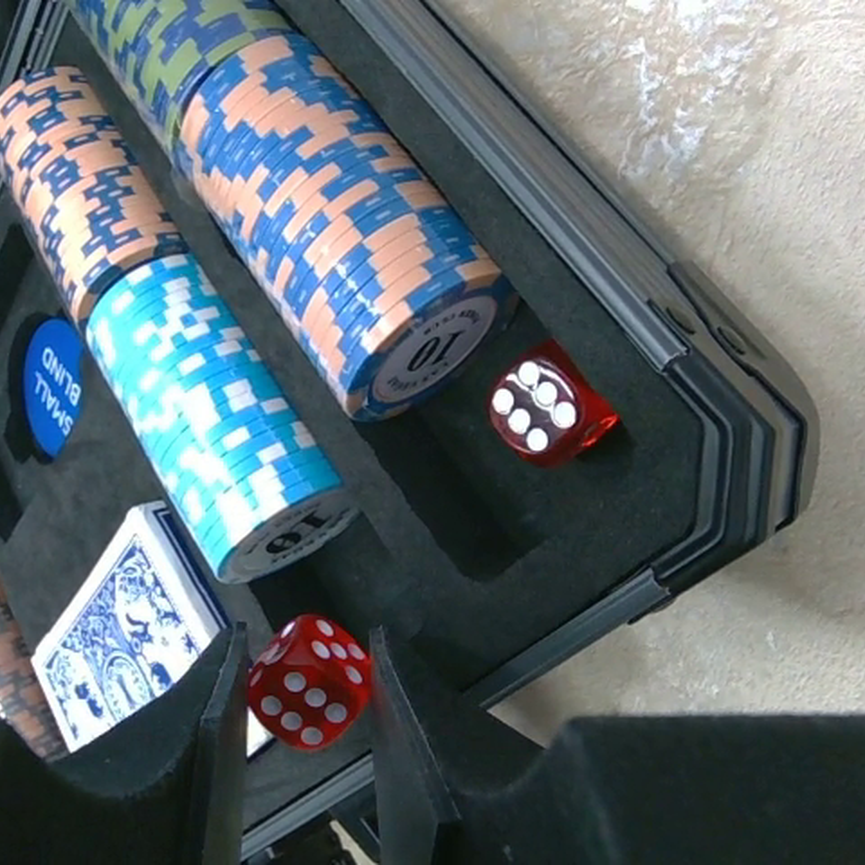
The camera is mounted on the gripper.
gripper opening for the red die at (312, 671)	23 mm
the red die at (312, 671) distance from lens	142 mm
